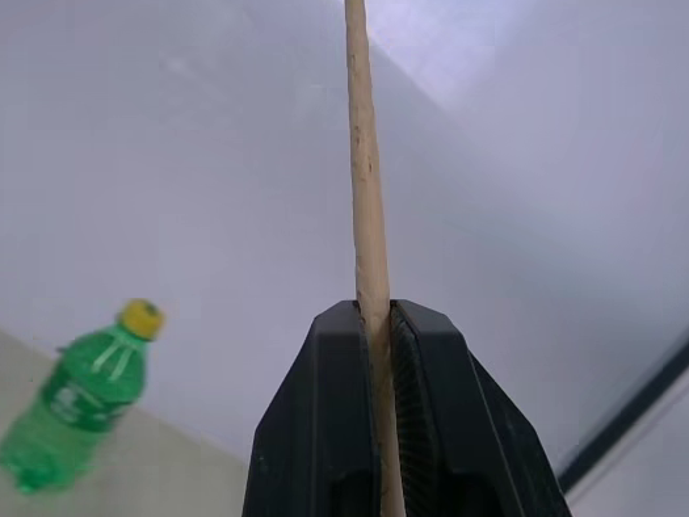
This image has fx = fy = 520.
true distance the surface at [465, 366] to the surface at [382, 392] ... 2.1 cm.
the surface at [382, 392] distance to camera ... 8.9 cm.
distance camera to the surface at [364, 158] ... 11.2 cm.
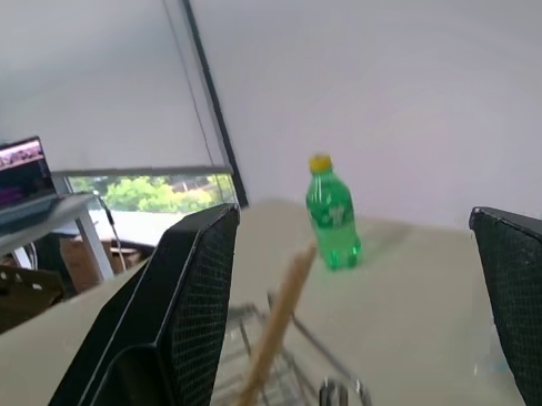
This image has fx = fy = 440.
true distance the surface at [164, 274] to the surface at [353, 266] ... 58.0 cm.
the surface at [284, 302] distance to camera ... 21.4 cm.
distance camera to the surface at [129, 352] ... 5.8 cm.
